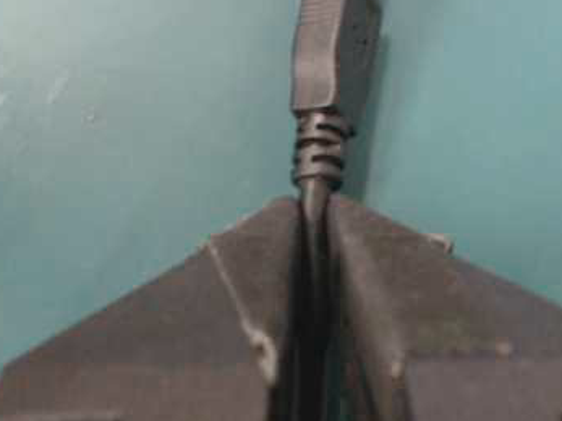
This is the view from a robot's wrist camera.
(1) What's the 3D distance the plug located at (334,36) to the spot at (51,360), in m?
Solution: 0.090 metres
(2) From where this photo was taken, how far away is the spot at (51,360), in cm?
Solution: 8.0 centimetres
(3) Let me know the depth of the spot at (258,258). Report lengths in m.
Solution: 0.115 metres
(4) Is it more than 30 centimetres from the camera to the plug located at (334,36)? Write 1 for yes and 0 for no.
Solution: 0
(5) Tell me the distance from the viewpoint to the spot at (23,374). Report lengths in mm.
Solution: 78 millimetres
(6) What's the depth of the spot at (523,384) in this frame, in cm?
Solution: 7.7 centimetres
